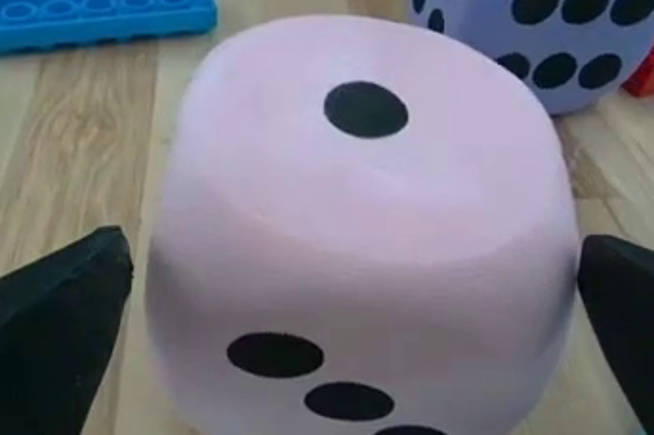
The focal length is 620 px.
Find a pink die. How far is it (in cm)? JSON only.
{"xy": [368, 187], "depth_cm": 10.5}
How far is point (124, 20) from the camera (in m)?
0.258
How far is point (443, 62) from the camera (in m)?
0.132
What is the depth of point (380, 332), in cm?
10.4
